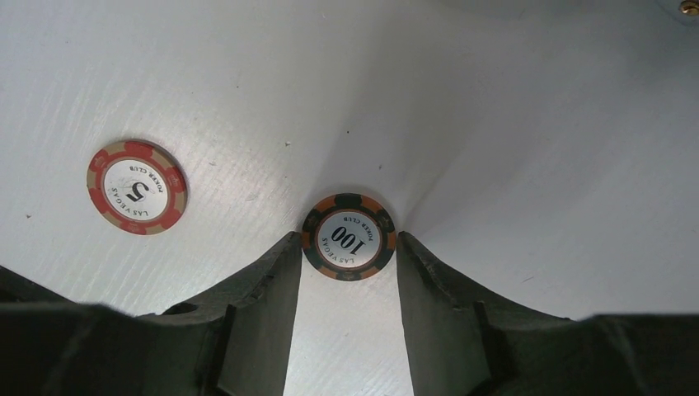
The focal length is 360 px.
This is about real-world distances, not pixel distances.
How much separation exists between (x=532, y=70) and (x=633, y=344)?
120mm

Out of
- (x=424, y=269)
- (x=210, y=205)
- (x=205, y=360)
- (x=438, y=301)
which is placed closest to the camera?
(x=205, y=360)

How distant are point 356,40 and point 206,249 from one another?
0.349 ft

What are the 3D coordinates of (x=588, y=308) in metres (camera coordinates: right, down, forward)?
(0.108, 0.051, 0.162)

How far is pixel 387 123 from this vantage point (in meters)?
0.14

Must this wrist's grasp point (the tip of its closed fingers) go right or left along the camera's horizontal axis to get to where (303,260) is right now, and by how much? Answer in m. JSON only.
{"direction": "left", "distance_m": 0.020}

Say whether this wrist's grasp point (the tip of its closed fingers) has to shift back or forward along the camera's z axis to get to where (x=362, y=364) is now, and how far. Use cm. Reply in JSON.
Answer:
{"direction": "forward", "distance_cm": 2.6}

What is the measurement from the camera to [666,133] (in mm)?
134

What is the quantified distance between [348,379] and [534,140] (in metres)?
0.14

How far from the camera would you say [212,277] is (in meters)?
0.16

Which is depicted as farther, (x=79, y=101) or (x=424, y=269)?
(x=79, y=101)

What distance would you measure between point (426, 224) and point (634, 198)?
8.5 cm

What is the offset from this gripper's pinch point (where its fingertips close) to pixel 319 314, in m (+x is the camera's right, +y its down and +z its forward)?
(-0.014, 0.037, 0.016)

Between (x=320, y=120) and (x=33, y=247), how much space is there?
14.1 centimetres

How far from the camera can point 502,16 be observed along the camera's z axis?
122mm

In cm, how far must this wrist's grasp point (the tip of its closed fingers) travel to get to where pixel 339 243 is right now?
0.6

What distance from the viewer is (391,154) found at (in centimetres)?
13.9

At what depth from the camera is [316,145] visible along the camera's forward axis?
5.46 inches

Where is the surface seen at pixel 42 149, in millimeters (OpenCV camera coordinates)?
(-125, -20, 141)

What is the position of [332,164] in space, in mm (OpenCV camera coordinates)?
(-8, -13, 141)

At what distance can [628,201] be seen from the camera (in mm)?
144

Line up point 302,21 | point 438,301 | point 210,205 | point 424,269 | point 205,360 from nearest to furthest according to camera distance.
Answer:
point 205,360
point 438,301
point 424,269
point 302,21
point 210,205

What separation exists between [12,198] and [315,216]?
12.9 centimetres

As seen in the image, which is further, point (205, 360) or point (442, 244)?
point (442, 244)

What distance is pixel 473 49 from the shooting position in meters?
0.13

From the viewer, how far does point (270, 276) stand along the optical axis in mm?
95

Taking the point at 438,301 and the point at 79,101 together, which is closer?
the point at 438,301
